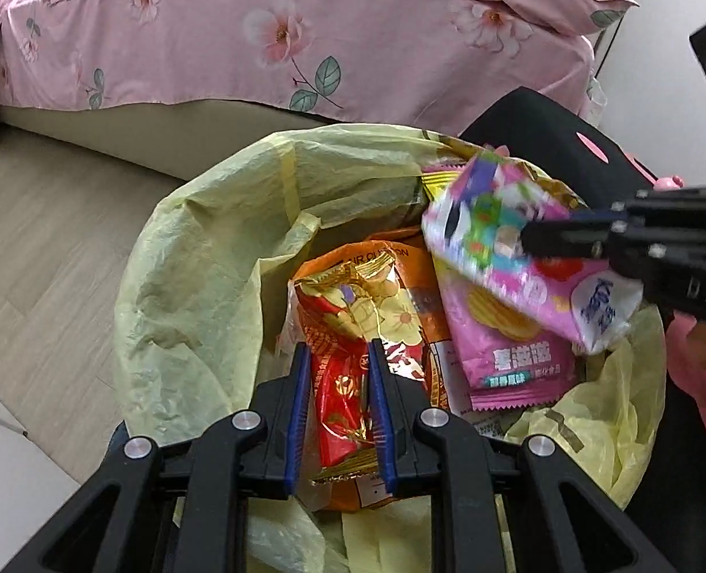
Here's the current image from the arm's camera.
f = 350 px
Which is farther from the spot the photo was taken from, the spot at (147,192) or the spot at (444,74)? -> spot at (147,192)
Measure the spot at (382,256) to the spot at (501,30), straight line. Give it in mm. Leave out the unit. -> 428
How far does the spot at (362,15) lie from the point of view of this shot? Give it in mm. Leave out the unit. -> 392
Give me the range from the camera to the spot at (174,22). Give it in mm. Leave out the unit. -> 440
